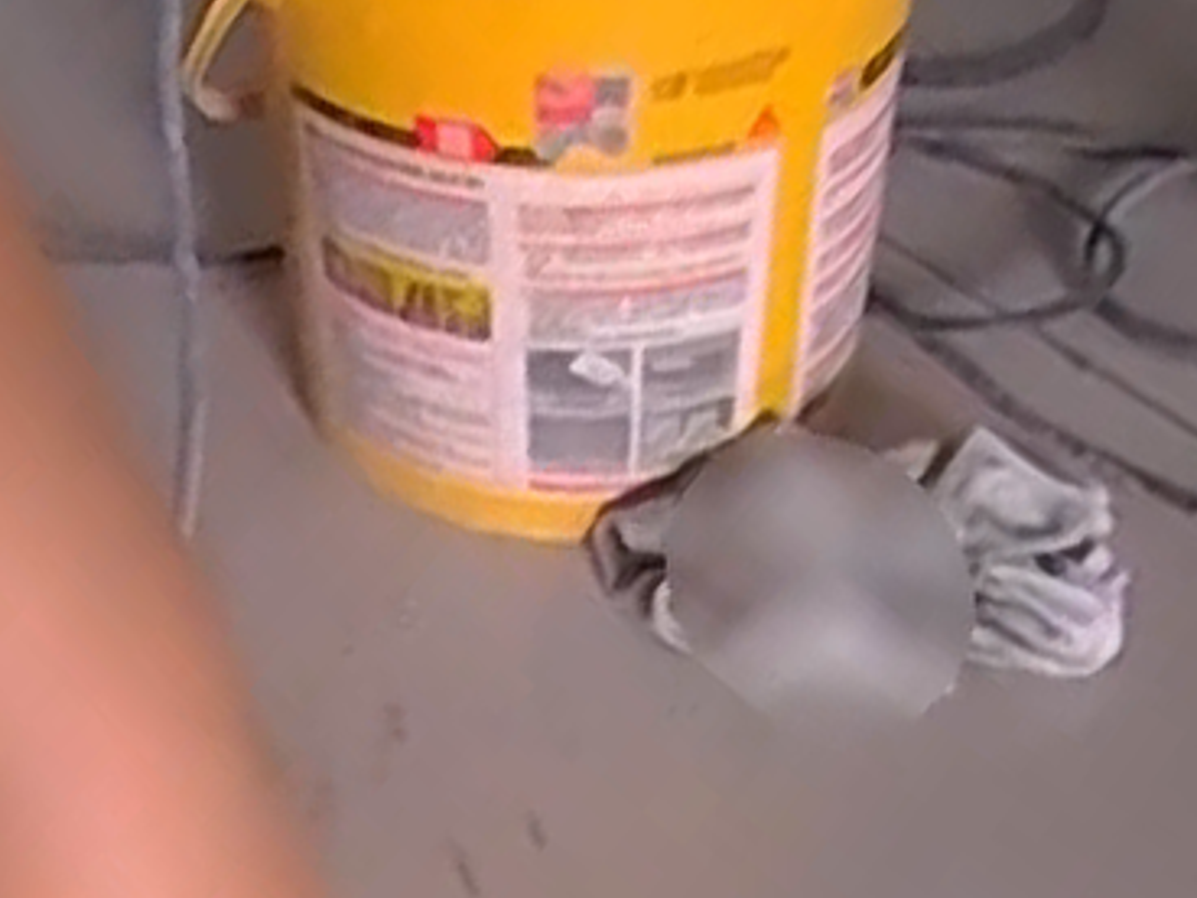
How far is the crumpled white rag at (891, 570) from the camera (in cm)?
74.0
